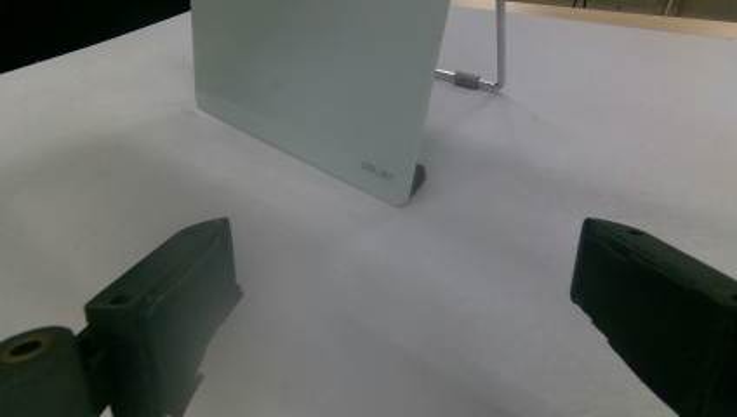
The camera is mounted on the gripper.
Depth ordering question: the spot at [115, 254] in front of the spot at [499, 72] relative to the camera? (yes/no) Yes.
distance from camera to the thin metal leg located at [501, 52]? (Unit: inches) The thin metal leg located at [501, 52] sits about 9.7 in away.
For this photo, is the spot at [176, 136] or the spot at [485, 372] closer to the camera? The nearer one is the spot at [485, 372].
